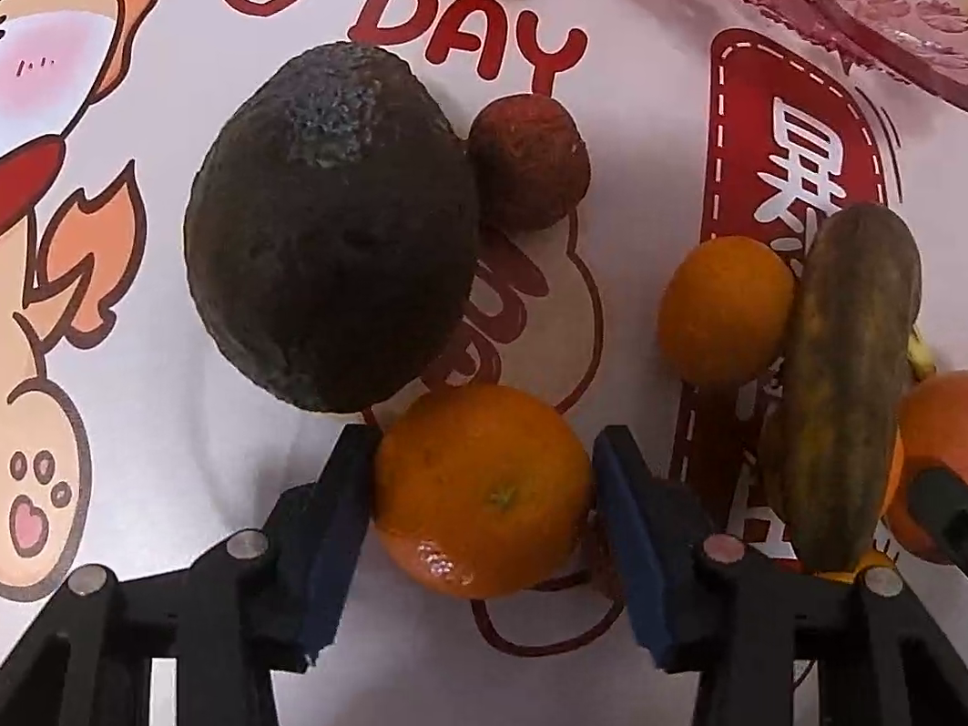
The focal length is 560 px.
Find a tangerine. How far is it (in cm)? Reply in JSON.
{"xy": [484, 480], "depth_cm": 9.9}
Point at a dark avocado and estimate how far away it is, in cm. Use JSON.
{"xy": [332, 205], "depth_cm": 8.5}
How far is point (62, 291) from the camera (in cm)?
11.7
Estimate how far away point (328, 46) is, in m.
0.11
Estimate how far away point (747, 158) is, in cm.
16.9
